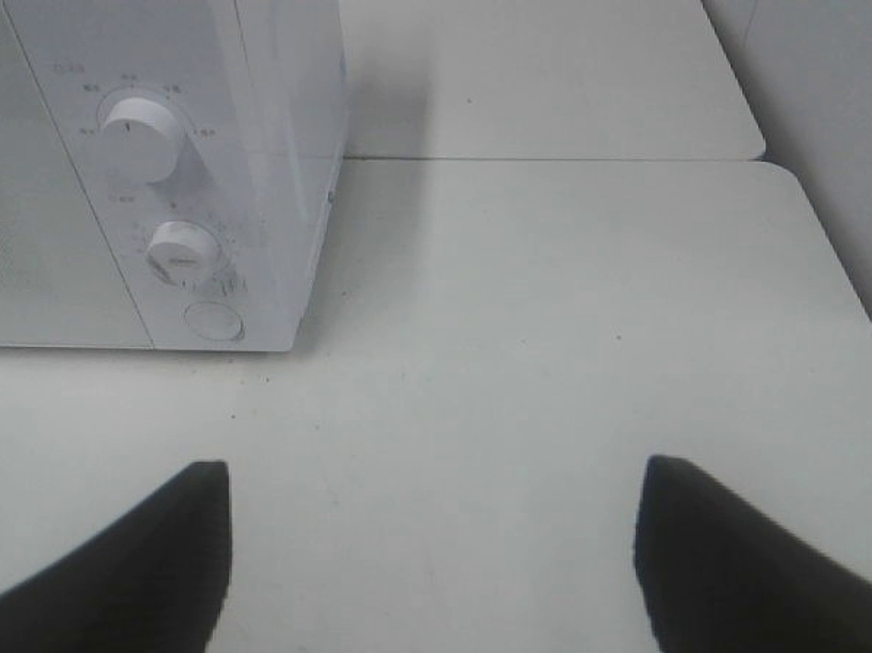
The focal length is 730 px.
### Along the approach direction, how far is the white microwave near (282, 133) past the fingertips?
It's 34.9 centimeters.

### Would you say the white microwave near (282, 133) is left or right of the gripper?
The white microwave near (282, 133)? left.

